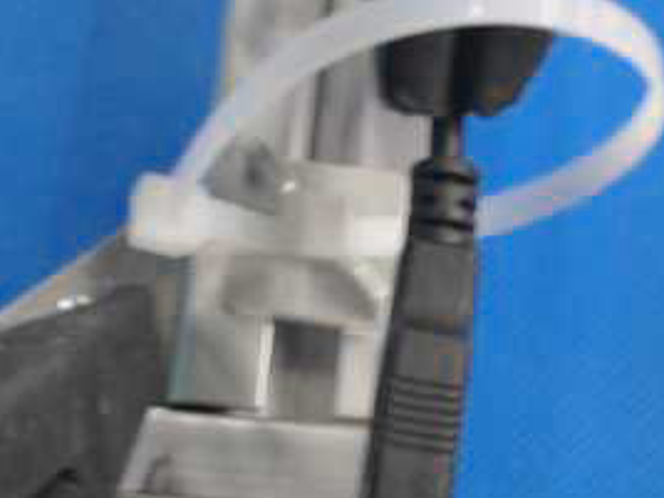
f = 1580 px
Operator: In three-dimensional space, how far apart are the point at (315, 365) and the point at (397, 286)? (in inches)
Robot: Roughly 1.5 inches in a straight line.
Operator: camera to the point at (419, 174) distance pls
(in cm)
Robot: 14.7 centimeters or so.
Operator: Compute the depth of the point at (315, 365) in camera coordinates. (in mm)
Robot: Looks like 179 millimeters.
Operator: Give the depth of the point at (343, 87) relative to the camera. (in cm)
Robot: Maybe 19.7 centimeters.
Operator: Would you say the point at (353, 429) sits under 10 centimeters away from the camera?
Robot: No.
